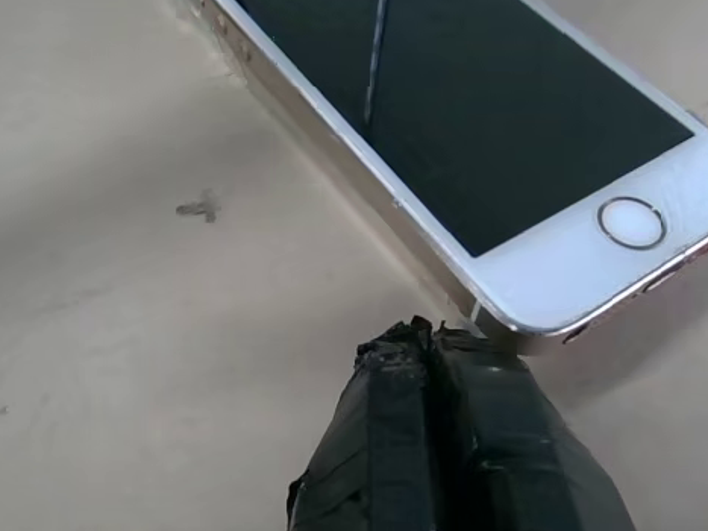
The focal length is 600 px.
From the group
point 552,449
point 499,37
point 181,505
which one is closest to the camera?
point 552,449

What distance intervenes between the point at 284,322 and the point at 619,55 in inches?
3.77

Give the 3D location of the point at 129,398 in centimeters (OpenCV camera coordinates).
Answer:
(-4.1, 2.4, 10.8)

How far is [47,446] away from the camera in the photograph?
4.06 inches

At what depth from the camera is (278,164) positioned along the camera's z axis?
0.13 metres

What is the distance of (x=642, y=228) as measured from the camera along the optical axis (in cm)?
10.4

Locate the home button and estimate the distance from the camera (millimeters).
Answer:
(634,222), 105 millimeters

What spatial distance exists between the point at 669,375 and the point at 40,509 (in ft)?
0.36

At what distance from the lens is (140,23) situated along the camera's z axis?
14.8cm

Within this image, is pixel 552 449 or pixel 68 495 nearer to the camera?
pixel 552 449

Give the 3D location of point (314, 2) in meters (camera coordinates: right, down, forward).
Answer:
(-0.009, -0.059, 0.137)

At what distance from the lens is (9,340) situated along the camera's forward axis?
0.376ft

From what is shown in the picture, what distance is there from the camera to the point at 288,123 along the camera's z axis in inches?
5.13

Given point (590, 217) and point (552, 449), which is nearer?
point (552, 449)

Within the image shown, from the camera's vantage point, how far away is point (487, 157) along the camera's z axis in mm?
113

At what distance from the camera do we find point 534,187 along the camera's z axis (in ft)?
0.36

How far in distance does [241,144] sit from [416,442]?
87mm
